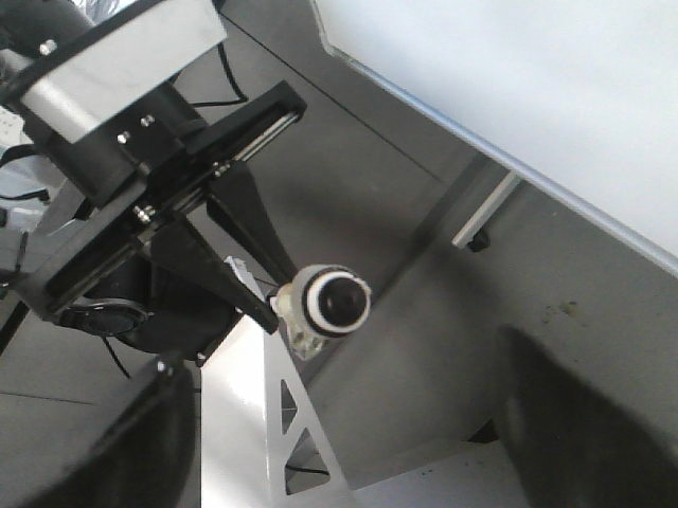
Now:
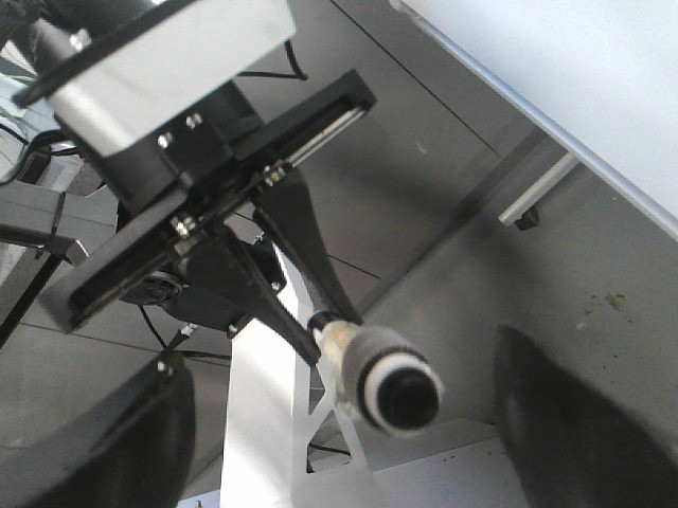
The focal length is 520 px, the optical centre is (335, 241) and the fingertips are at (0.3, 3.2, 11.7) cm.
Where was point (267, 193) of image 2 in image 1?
[217, 181]
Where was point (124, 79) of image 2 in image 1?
[88, 74]
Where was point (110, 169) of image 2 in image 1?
[75, 167]
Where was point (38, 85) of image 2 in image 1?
[15, 82]
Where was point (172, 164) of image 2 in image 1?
[131, 156]
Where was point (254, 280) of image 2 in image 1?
[213, 259]
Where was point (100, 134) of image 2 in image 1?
[68, 121]
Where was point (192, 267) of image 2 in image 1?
[153, 244]
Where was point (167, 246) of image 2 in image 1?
[132, 237]
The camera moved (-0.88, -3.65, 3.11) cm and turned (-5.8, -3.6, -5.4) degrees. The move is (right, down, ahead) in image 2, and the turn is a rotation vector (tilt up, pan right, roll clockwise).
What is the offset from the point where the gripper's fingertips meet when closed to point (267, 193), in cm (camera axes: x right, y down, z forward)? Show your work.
In image 1: (217, 181)
Lens distortion: small
With the camera's turn undone = (217, 181) rotated by (5.8, 3.6, 5.4) degrees = (258, 118)
Shift in y = 118 - 193 = -75 px
Pixels from centre = 118 - 241 = -123 px
Depth = (focal length · move down - pixels from centre · move ahead) / shift = (520 · (-3.65) - (-123) · 3.11) / (-75) = (-1898 - (-382.53)) / (-75) = -1515.47 / (-75) = 20.2 cm
Right of the camera = (x - centre x) · depth / focal length = (267 - 335) · 20.2 / 520 = -2.6 cm
Down from the camera = (y - centre y) · depth / focal length = (193 - 241) · 20.2 / 520 = -1.9 cm
Offset = (right, down, depth) - fingertips = (-2.6, -1.9, 20.2) - (0.3, 3.2, 11.7) = (-2.9, -5.1, 8.5) cm
If I closed now, would that point be between the fingertips? no
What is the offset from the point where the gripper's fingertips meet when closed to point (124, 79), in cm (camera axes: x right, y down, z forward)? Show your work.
In image 1: (88, 74)
Lens distortion: small
With the camera's turn undone = (88, 74) rotated by (5.8, 3.6, 5.4) degrees = (137, -2)
Shift in y = -2 - 79 = -81 px
Pixels from centre = -2 - 241 = -243 px
Depth = (focal length · move down - pixels from centre · move ahead) / shift = (520 · (-3.65) - (-243) · 3.11) / (-81) = (-1898 - (-755.73)) / (-81) = -1142.27 / (-81) = 14.1 cm
Right of the camera = (x - centre x) · depth / focal length = (124 - 335) · 14.1 / 520 = -5.7 cm
Down from the camera = (y - centre y) · depth / focal length = (79 - 241) · 14.1 / 520 = -4.4 cm
Offset = (right, down, depth) - fingertips = (-5.7, -4.4, 14.1) - (0.3, 3.2, 11.7) = (-6.0, -7.6, 2.4) cm
If I closed now, would that point be between the fingertips? no
